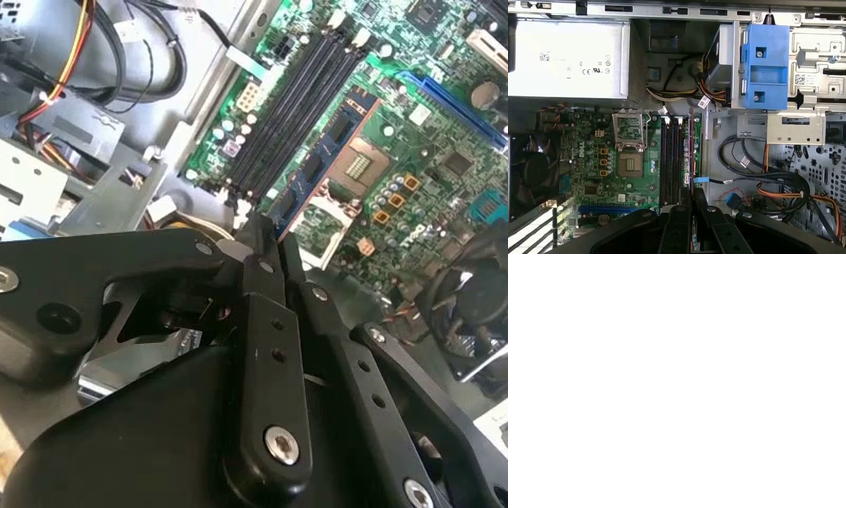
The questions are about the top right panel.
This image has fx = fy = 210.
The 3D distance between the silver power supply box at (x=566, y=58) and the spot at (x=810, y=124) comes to 0.257 meters.
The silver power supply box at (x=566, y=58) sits 0.210 meters from the camera.
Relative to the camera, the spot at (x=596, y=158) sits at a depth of 0.354 meters.
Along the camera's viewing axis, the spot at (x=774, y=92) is 0.201 meters out.
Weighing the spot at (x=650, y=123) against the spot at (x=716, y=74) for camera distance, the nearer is the spot at (x=716, y=74).
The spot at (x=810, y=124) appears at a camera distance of 0.211 meters.
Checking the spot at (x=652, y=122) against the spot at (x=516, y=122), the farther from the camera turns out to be the spot at (x=652, y=122).
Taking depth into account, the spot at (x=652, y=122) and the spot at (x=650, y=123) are 0.004 meters apart.
